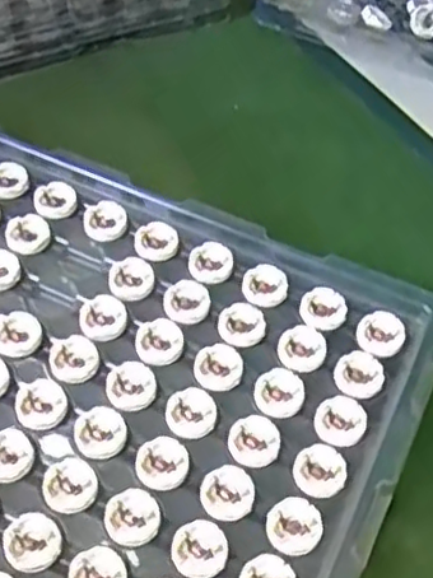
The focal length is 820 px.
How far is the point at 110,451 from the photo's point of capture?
0.364 meters

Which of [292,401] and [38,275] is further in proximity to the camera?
[38,275]

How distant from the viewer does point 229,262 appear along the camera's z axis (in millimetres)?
431

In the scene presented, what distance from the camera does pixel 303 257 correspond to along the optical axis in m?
0.436

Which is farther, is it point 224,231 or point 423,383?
point 224,231

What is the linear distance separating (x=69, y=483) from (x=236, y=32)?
34.6cm

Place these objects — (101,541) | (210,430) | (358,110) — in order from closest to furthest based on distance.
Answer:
(101,541) < (210,430) < (358,110)

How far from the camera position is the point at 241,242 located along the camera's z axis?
1.451 ft

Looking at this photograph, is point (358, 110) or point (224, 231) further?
point (358, 110)

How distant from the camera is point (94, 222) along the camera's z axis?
445 millimetres

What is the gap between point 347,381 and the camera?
0.391m

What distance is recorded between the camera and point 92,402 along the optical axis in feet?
1.239

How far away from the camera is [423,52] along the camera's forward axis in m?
0.565

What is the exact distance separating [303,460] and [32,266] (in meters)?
0.173

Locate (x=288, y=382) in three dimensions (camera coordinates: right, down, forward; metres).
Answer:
(0.034, 0.045, 0.388)

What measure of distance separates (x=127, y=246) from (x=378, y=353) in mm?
142

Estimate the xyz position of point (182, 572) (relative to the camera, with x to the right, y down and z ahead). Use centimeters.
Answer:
(-1.4, 11.6, 33.3)

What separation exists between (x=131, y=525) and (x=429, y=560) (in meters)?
0.129

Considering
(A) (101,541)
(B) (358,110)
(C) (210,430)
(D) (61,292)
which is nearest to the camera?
(A) (101,541)

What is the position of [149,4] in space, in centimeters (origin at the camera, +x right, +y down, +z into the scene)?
(-4.4, -18.7, 54.4)

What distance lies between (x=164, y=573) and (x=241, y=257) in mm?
170

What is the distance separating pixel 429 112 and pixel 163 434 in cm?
28.6
